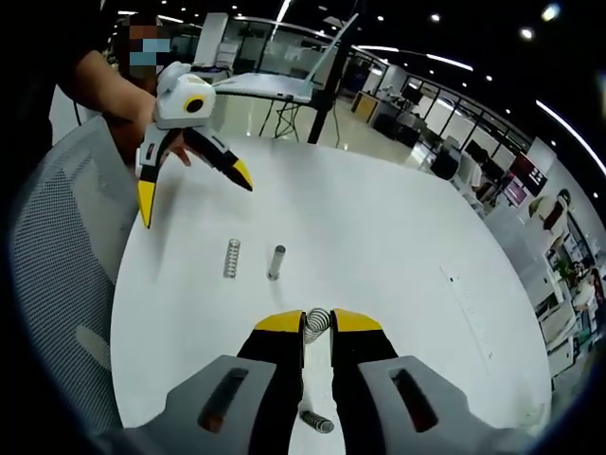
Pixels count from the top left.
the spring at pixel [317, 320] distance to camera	5 inches.
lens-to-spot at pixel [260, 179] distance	15 inches.
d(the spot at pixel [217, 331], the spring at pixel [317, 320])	5 inches.
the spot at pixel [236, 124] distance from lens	85 inches.
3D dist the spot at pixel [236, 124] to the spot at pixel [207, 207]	92 inches.
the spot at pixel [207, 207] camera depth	12 inches.
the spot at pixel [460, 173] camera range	81 inches.
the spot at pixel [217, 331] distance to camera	7 inches.
